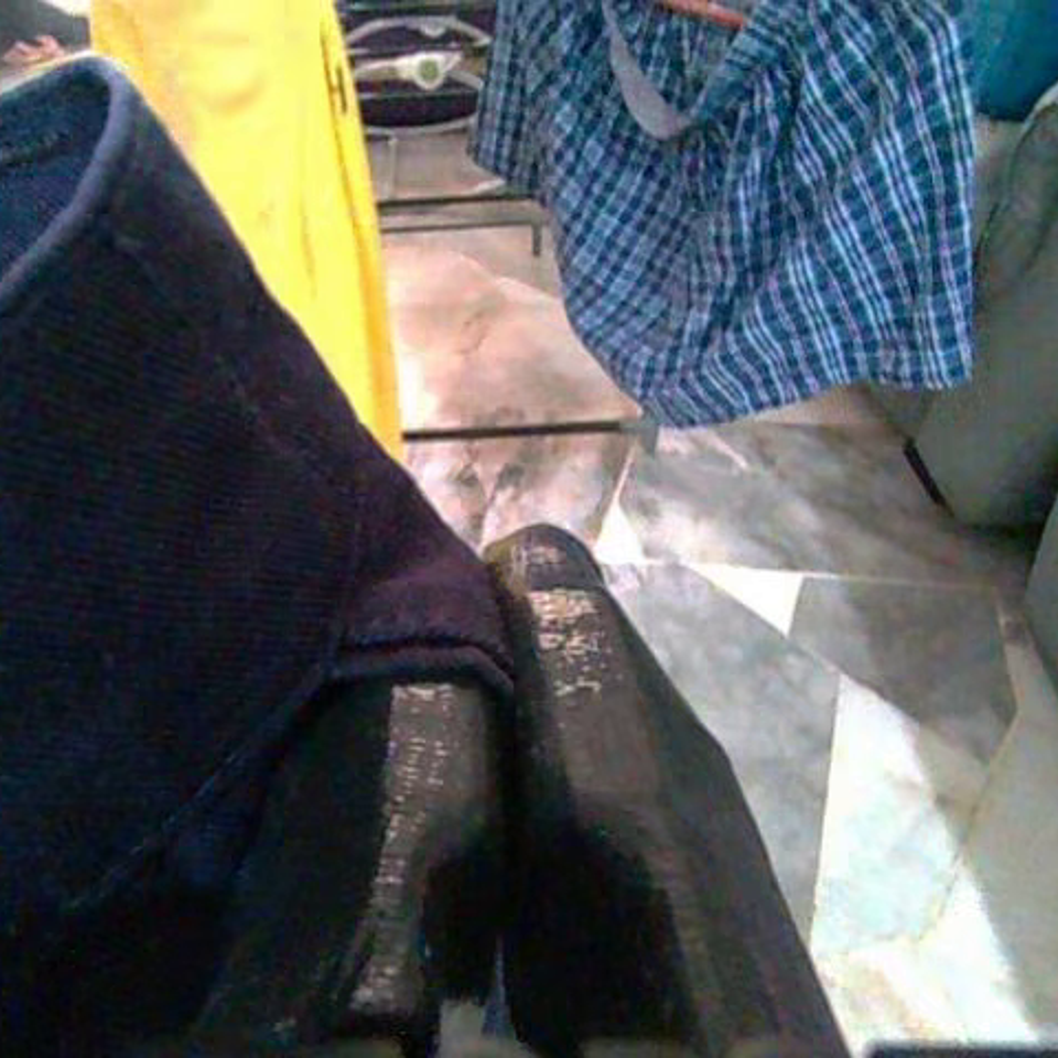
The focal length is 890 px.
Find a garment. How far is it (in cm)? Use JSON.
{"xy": [765, 254], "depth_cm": 64.6}
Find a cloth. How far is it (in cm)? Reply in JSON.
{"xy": [65, 527], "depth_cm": 6.0}
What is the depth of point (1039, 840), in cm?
82.3
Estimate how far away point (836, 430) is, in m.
1.227
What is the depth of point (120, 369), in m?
0.061
